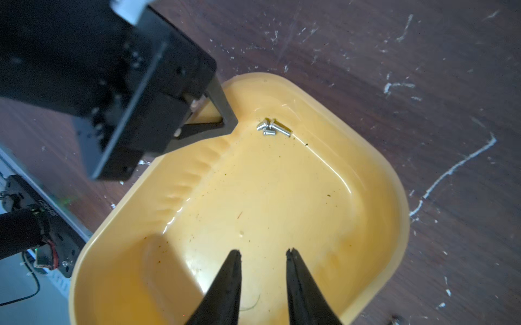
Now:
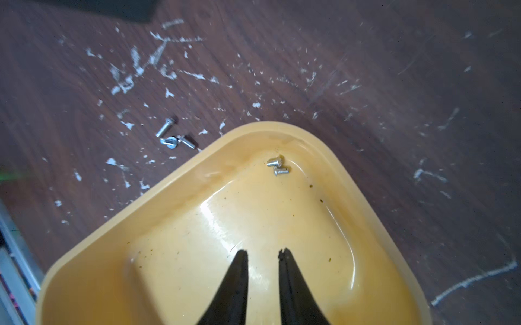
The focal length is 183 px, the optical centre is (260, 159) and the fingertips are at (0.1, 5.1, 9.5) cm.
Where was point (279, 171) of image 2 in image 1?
[267, 132]
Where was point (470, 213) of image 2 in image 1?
[443, 108]
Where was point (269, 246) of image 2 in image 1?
[270, 203]
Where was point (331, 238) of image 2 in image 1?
[321, 178]
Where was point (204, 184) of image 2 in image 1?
[203, 165]
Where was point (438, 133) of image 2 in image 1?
[398, 45]
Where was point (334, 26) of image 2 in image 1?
out of view
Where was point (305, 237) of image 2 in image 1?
[300, 184]
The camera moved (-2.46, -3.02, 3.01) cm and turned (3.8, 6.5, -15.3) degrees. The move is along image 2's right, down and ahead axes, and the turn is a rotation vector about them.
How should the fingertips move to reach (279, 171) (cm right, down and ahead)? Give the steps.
Same point in image 1: (267, 132)
Lens distortion: small, but non-square pixels can throw off triangulation
Estimated depth ≈ 16.8 cm
Right of the camera = (x - centre x) · depth / focal length = (279 - 260) · 16.8 / 183 = 1.7 cm
Down from the camera = (y - centre y) · depth / focal length = (171 - 159) · 16.8 / 183 = 1.1 cm
Offset = (right, down, depth) - fingertips = (1.7, 1.1, 16.8) - (0.1, 5.1, 9.5) = (1.6, -4.0, 7.3) cm
Is that point where the fingertips would close? no
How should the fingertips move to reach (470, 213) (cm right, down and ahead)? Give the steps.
Same point in image 1: (443, 108)
Lens distortion: small
With the camera's turn undone = (443, 108) rotated by (-3.8, -6.5, 15.3) degrees = (409, 167)
Parallax in x = 409 - 470 = -61 px
Pixels from centre = 409 - 260 = 149 px
Depth = (focal length · move right - pixels from centre · move ahead) / parallax = (183 · (-2.46) - 149 · 3.01) / (-61) = (-450.18 - 448.49) / (-61) = -898.67 / (-61) = 14.7 cm
Right of the camera ≈ 17.0 cm
Down from the camera ≈ 4.1 cm
Offset = (right, down, depth) - fingertips = (17.0, 4.1, 14.7) - (0.1, 5.1, 9.5) = (16.9, -1.0, 5.2) cm
Is that point where the fingertips would close? no
